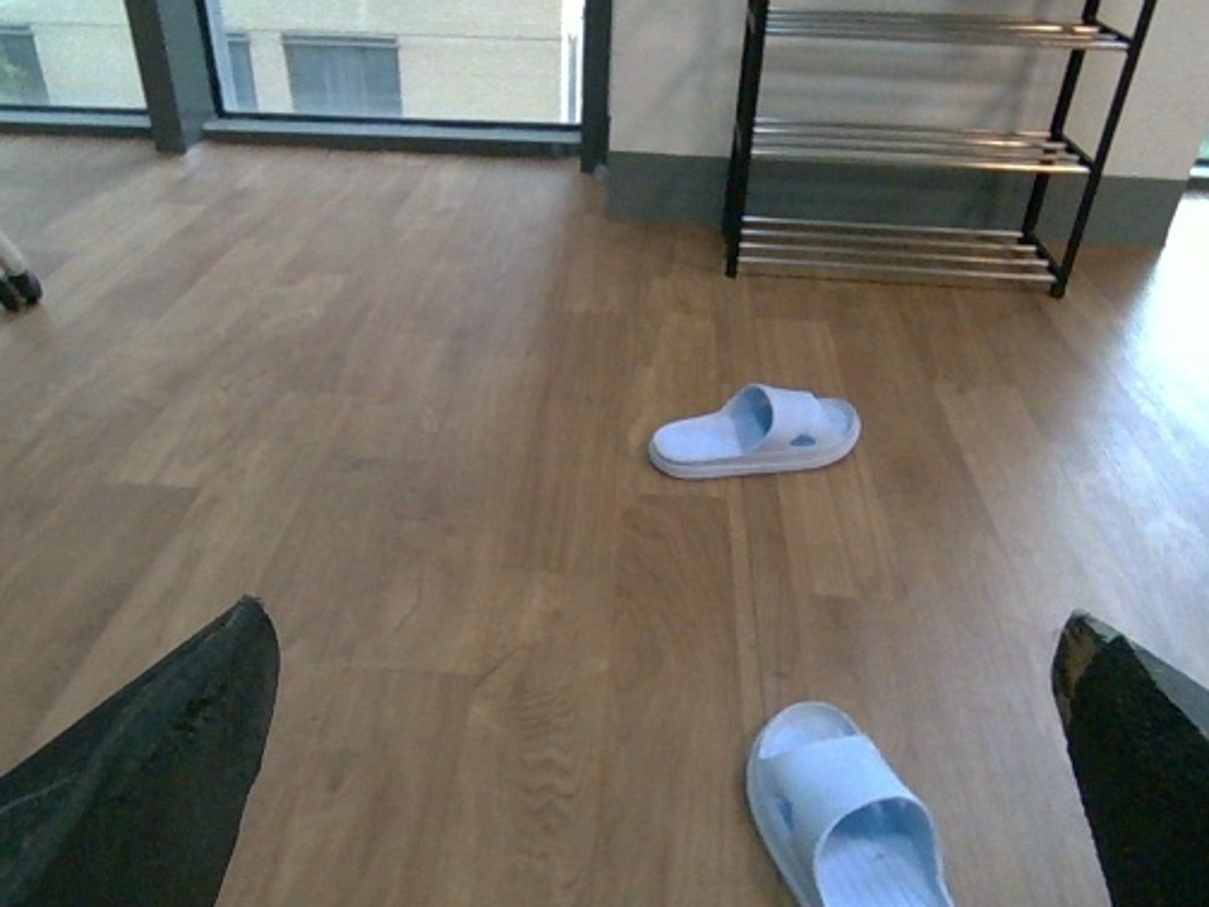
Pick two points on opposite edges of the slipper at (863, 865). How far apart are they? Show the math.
True size ~ 9.8 cm
Endpoints: (796, 901), (933, 828)
Size in the image = sqrt((933 - 796)**2 + (901 - 828)**2) = 155 px
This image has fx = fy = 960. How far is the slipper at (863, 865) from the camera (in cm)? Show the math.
Distance from the camera = focal length * true size / size in the image = 960 * 9.8 / 155 = 60.7 cm
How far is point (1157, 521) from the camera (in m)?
0.931
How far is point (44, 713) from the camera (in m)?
0.703
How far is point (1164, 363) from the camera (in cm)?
120.1
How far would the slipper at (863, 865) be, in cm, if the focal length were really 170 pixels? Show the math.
Distance from the camera = focal length * true size / size in the image = 170 * 9.8 / 155 = 10.7 cm
